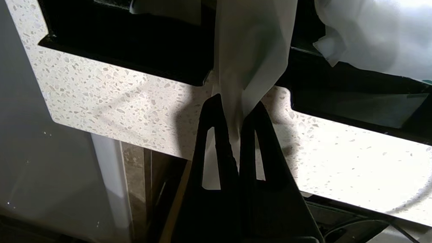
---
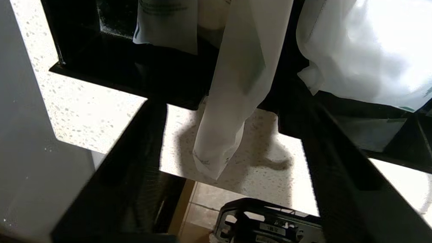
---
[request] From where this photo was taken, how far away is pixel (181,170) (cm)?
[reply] about 27 cm
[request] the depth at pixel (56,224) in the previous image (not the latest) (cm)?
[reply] about 109 cm
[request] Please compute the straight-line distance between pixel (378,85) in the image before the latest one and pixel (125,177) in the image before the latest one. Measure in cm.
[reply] about 66 cm
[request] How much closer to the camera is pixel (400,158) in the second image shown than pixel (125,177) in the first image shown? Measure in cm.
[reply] 57 cm
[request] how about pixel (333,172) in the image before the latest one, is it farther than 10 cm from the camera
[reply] yes
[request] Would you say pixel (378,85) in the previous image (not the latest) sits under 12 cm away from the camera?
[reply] no
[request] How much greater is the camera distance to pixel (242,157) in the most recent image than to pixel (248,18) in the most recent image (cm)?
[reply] about 12 cm
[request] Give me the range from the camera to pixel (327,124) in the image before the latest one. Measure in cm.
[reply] about 20 cm
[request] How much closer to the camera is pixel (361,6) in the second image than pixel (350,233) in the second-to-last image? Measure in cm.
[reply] 30 cm
